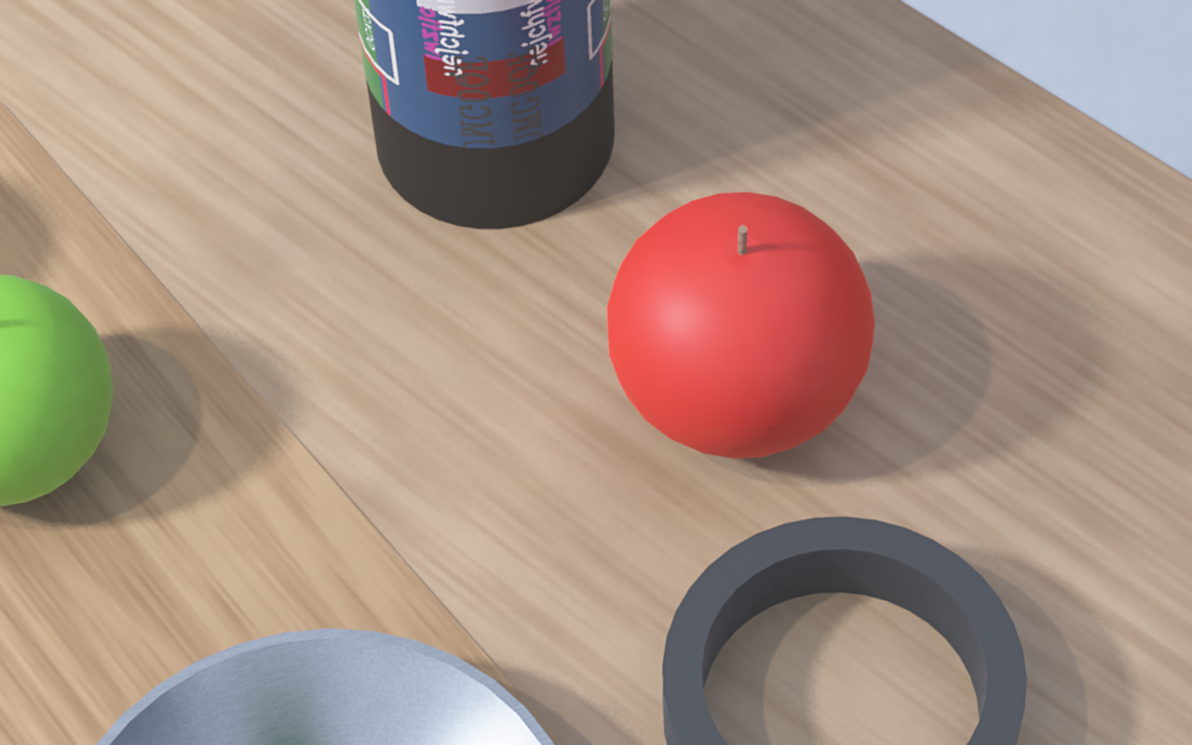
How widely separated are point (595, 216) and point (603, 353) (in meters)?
0.052

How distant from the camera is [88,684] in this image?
2.519ft

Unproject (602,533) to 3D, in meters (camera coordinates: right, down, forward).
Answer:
(0.002, 0.046, 0.792)

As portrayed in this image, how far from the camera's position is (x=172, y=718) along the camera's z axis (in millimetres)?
739

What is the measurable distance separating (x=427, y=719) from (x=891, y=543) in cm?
13.6

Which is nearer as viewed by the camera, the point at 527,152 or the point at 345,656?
the point at 345,656

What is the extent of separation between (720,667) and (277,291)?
0.186m

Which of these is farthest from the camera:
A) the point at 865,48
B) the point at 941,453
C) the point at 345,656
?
the point at 865,48

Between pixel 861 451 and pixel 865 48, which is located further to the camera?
pixel 865 48

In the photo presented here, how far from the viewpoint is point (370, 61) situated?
820 millimetres

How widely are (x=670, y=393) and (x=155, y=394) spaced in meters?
0.163

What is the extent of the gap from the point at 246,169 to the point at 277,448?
0.107 metres

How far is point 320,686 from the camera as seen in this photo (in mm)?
748

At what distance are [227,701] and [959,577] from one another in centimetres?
20.1

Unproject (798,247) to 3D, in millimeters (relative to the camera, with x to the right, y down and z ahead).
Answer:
(56, -35, 762)

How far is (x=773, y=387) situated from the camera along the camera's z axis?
75.6cm

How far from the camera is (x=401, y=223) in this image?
2.811ft

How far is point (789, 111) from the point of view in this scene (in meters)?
0.878

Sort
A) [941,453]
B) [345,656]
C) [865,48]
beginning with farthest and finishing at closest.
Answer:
[865,48], [941,453], [345,656]

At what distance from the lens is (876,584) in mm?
771

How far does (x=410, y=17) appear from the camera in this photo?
78.0cm

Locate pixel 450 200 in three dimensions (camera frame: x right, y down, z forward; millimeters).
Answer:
(-45, -53, 846)
